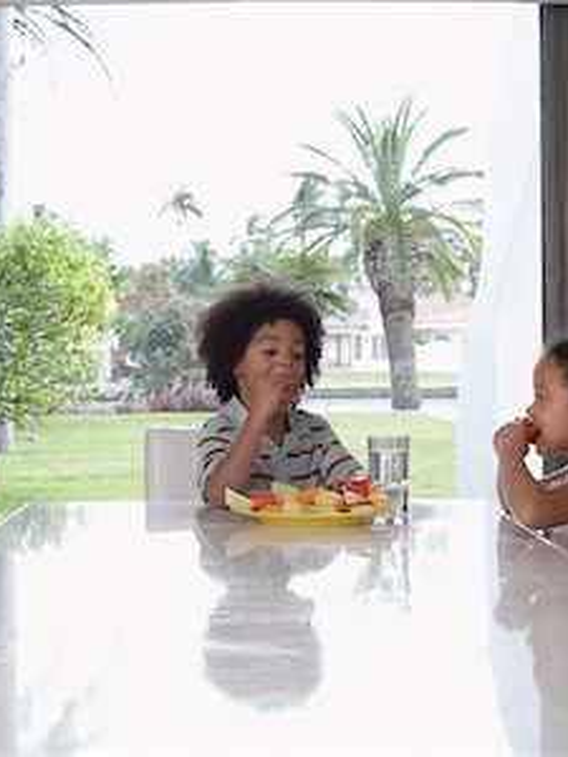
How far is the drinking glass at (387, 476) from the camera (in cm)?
272.2
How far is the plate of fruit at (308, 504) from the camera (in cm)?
267.9
